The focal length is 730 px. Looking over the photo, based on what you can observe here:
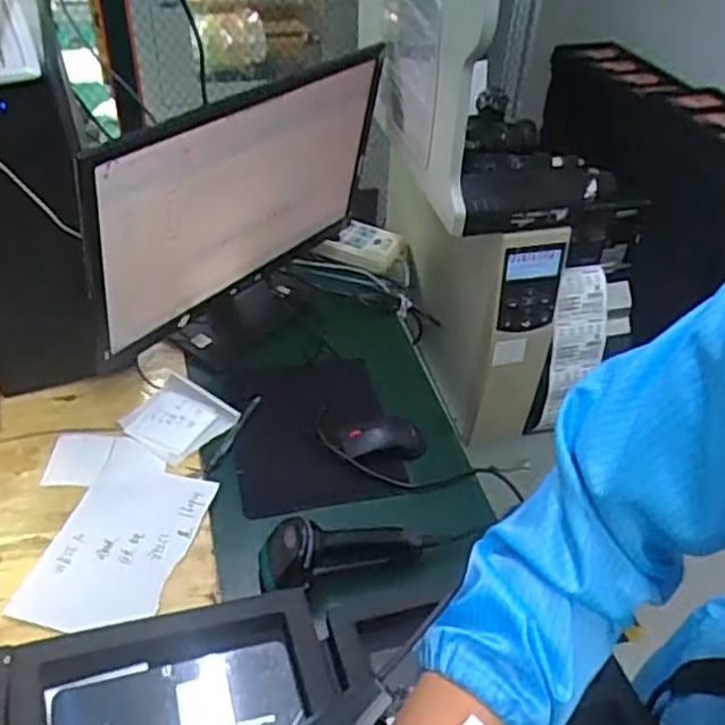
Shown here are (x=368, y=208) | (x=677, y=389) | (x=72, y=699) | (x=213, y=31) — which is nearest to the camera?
(x=677, y=389)

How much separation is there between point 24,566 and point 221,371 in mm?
365

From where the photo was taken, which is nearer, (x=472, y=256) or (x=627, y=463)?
(x=627, y=463)

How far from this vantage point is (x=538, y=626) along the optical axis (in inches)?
16.33

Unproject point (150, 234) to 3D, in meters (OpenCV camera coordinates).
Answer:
(-0.247, -0.149, 0.847)

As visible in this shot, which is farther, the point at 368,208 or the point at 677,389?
the point at 368,208

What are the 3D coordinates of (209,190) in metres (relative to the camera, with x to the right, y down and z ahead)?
(-0.188, -0.211, 0.890)

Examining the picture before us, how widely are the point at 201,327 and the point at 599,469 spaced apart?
2.528 feet

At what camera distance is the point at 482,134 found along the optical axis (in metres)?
1.055

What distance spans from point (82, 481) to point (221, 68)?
3.712ft

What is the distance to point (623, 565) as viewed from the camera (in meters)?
0.418

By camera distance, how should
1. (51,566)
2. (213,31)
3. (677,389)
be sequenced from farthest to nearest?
(213,31), (51,566), (677,389)

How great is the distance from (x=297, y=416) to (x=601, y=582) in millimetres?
568

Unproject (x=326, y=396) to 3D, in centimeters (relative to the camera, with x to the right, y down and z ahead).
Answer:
(-4.7, 4.4, 95.7)

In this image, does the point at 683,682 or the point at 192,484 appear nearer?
the point at 683,682

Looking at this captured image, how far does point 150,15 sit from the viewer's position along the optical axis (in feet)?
4.528

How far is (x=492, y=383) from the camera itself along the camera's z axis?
1.032 m

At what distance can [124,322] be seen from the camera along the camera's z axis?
89.1 cm

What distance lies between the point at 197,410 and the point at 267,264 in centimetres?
28.7

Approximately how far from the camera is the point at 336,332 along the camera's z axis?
1.098 metres

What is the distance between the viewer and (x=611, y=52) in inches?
86.06

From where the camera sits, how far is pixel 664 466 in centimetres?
37.5

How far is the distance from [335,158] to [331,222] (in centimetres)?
11.7
